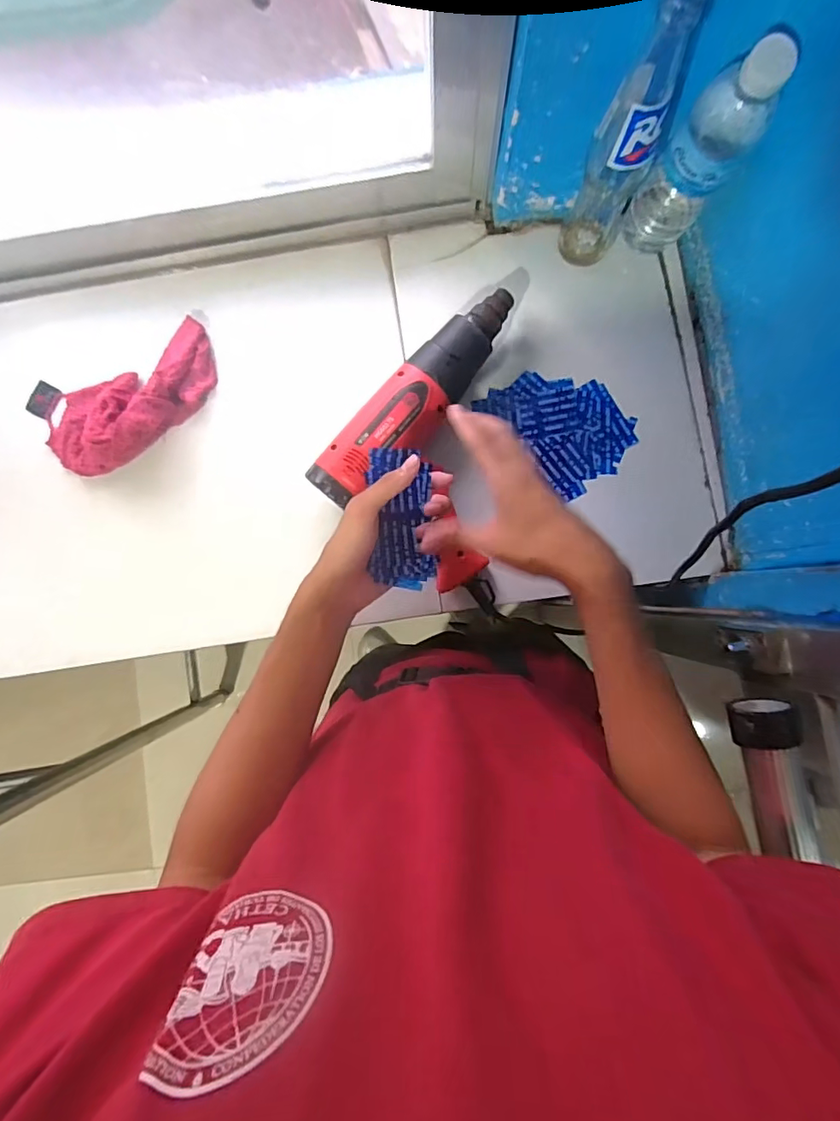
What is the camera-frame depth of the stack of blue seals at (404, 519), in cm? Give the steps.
Opposite edges: (400, 448), (403, 589)
True span across the view ≈ 12.2 cm
Span in the image = √((403 − 400)² + (589 − 448)²) = 141 px
Focal length ≈ 510 px
Depth = focal length × true span / span in the image = 510 × 12.2 / 141 = 44.1 cm
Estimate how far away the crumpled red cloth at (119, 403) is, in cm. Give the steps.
Opposite edges: (47, 440), (216, 364)
True span across the view ≈ 19.9 cm
Span in the image = √((216 − 47)² + (440 − 364)²) = 185 px
Depth = focal length × true span / span in the image = 510 × 19.9 / 185 = 54.9 cm
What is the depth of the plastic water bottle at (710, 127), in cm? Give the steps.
Opposite edges: (791, 32), (630, 247)
True span across the view ≈ 23.7 cm
Span in the image = √((791 − 630)² + (247 − 32)²) = 269 px
Depth = focal length × true span / span in the image = 510 × 23.7 / 269 = 44.9 cm
